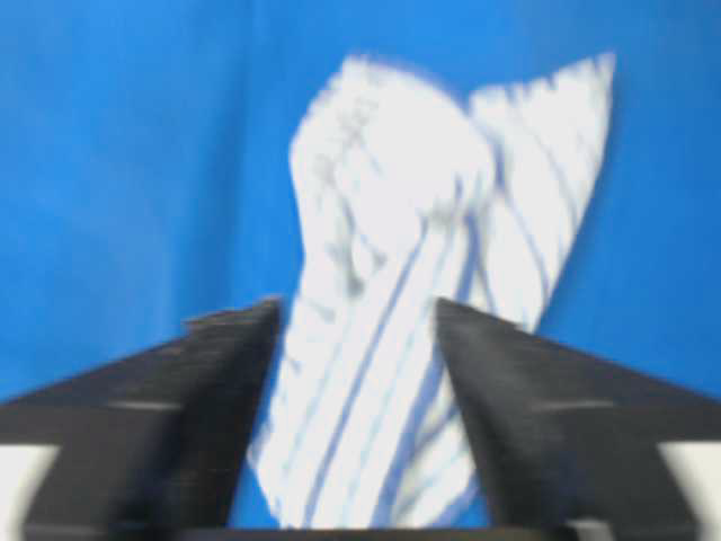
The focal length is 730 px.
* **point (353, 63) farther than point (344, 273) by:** 8.2 cm
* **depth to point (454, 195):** 37.5 cm
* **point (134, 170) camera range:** 40.5 cm
